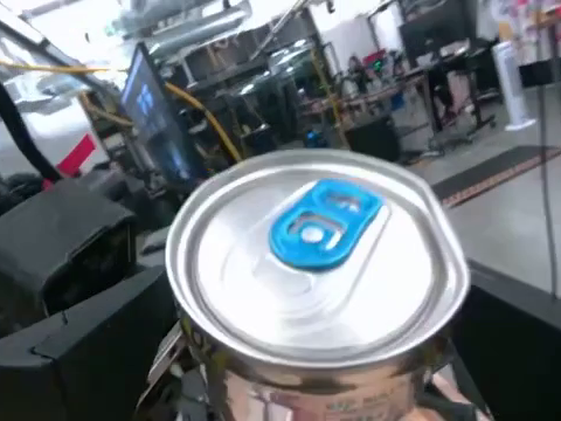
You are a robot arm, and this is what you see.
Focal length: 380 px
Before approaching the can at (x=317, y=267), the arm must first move 0.0 inches to the right and 0.3 inches up.
